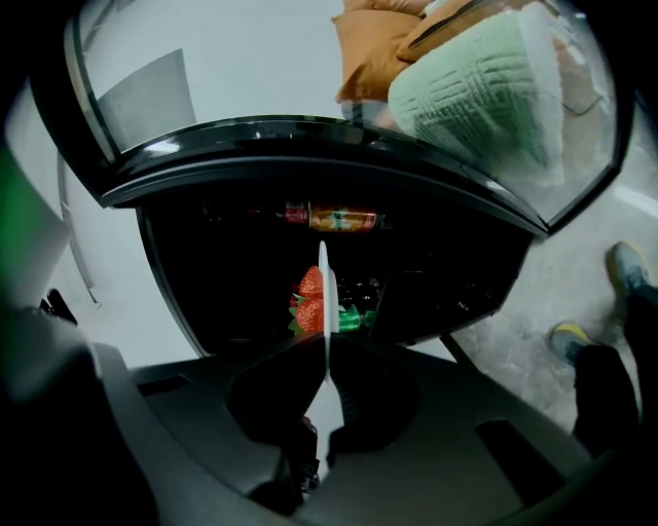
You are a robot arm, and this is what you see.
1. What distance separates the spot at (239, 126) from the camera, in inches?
approximately 3.2 in
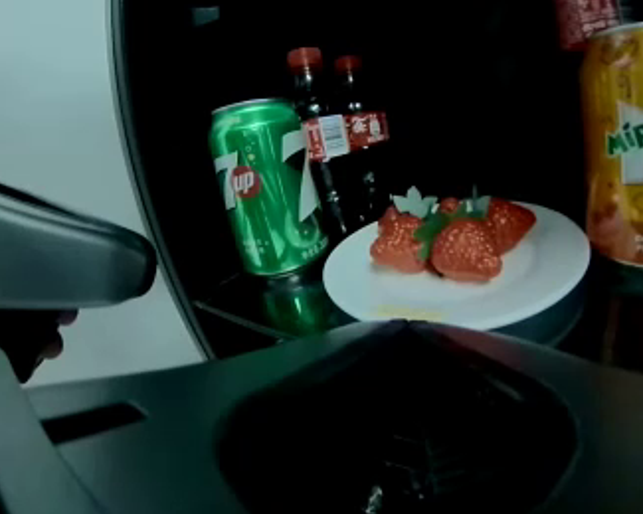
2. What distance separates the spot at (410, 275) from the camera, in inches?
approximately 6.3 in
